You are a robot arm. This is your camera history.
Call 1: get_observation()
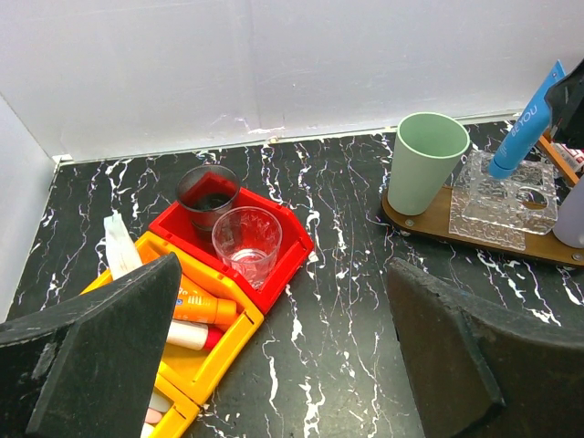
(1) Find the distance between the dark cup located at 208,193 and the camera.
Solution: 50.0 cm
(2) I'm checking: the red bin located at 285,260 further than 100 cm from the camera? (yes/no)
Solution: no
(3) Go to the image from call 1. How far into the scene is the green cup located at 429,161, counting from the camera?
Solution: 42.0 cm
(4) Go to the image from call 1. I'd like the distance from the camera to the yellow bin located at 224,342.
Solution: 40.0 cm
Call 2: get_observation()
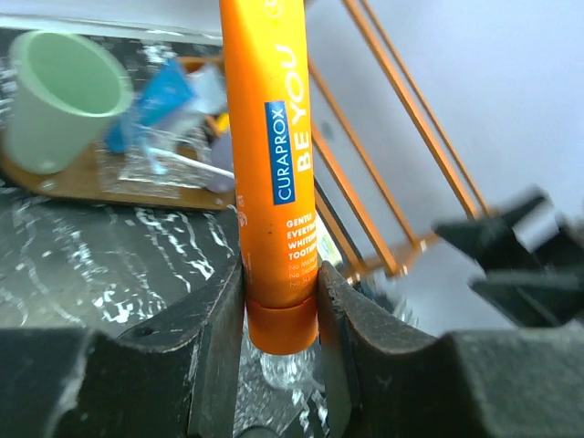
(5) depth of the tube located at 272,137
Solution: 11.0 cm
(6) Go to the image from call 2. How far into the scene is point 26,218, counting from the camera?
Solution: 37.1 cm
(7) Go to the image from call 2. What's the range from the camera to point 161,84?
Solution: 37.2 cm
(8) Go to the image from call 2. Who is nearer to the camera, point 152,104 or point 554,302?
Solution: point 554,302
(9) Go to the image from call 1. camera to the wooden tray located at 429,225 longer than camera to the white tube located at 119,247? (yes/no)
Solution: yes
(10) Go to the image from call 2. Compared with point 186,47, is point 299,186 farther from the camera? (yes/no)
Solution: no
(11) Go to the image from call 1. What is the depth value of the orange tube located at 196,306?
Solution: 39.8 cm
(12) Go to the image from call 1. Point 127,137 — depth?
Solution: 65.1 cm
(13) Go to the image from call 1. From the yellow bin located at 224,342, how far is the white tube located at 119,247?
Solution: 16.0 cm
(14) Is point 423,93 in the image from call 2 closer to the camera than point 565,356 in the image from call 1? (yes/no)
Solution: no
